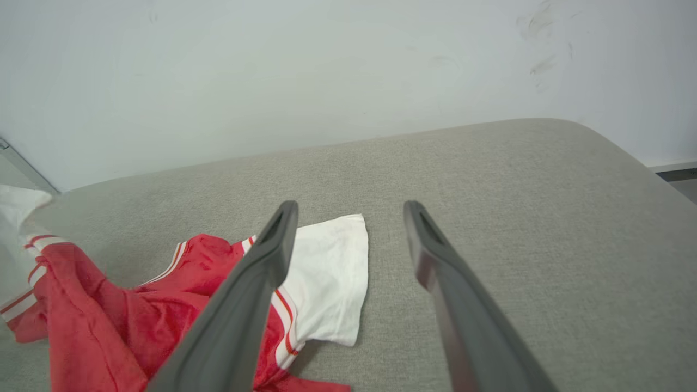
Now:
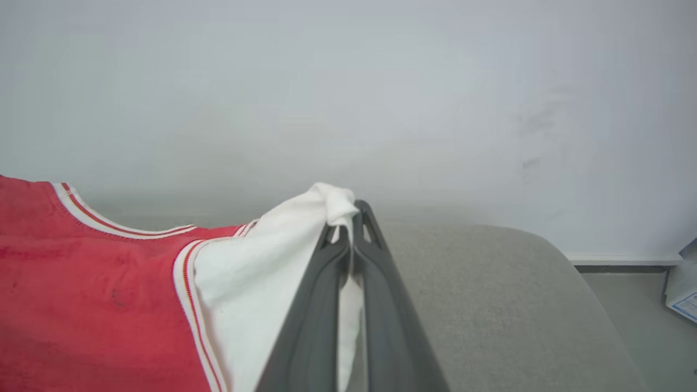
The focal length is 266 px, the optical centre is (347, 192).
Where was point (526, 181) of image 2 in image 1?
[554, 80]
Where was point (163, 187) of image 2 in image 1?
[218, 143]
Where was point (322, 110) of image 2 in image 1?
[352, 36]
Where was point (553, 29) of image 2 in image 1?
out of view
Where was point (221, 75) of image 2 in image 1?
[263, 18]
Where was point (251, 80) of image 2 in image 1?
[288, 18]
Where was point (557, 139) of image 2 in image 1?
[577, 28]
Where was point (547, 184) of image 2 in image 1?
[576, 81]
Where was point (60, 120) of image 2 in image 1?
[130, 90]
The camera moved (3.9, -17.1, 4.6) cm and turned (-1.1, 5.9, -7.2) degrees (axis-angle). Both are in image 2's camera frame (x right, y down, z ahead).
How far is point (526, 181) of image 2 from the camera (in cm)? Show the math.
Match in image 1: (554, 80)
Lens distortion: too large to triangulate
Estimated depth ≈ 53.6 cm
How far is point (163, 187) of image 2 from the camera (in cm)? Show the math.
Match in image 1: (218, 143)
Lens distortion: small
Without the rotation = (218, 143) rotated by (1.1, -5.9, 7.2) degrees = (190, 116)
Parallax in y = 116 - 187 = -71 px
Pixels from centre = 116 - 192 = -76 px
Depth = (focal length * move down - pixels from centre * move ahead) / parallax = (266 * (-17.1) - (-76) * 4.6) / (-71) = (-4548.6 - (-349.6)) / (-71) = -4199 / (-71) = 59.1 cm
